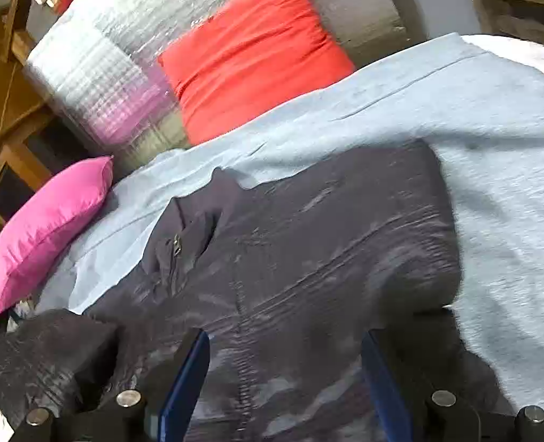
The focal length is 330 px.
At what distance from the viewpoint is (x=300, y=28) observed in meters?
0.606

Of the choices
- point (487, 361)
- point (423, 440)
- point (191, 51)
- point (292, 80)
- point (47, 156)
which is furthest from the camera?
point (47, 156)

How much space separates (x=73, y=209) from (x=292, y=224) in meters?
0.466

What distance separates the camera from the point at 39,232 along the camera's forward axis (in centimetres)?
51.3

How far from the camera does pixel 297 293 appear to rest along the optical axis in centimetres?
20.1

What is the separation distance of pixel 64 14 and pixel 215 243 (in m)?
0.885

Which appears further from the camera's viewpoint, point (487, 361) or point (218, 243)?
point (218, 243)

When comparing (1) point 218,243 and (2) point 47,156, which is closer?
(1) point 218,243

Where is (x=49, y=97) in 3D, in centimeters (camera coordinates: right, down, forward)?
(-72.0, -41.6, 83.0)

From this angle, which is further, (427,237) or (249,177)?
(249,177)

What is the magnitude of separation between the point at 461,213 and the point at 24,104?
3.877 feet

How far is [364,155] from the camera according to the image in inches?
9.84

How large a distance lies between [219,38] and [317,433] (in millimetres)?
781

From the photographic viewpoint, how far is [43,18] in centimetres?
75.4

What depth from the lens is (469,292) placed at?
16.0 centimetres

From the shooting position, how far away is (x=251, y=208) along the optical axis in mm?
325

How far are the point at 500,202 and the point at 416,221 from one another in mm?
78

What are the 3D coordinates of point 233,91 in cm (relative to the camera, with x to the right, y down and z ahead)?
(-8.3, -27.8, 65.9)

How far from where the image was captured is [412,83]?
14.32 inches

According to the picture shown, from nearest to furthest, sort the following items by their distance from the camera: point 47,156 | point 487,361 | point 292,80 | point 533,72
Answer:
point 487,361 → point 533,72 → point 292,80 → point 47,156

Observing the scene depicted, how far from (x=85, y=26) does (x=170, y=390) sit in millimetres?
999

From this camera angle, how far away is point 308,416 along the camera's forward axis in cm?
12.8

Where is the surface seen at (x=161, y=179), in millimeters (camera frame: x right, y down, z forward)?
(-204, -78, 580)
